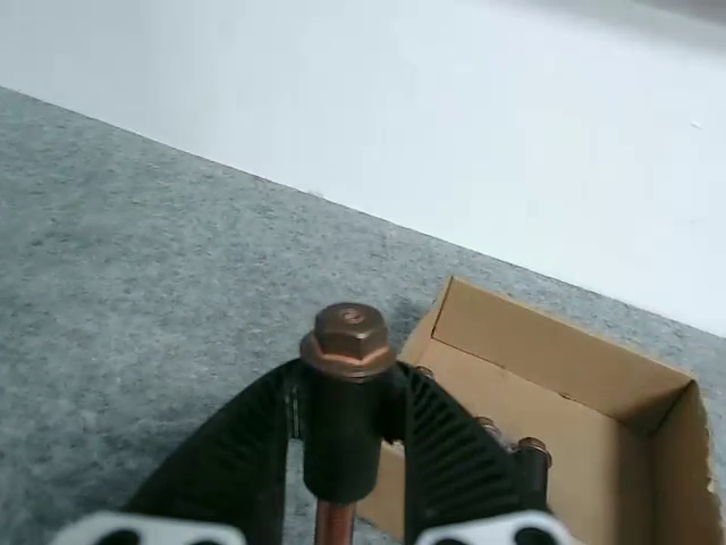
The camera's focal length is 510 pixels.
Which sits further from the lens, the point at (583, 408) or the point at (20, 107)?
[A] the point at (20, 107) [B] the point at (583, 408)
A
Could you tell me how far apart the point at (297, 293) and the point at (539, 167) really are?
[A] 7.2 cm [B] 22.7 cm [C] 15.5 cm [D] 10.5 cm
B
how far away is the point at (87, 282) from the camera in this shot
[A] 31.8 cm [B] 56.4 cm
A
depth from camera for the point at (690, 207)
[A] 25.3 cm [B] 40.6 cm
B
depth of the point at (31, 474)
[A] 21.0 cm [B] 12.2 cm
A
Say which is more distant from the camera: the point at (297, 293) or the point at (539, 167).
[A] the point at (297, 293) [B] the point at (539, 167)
B
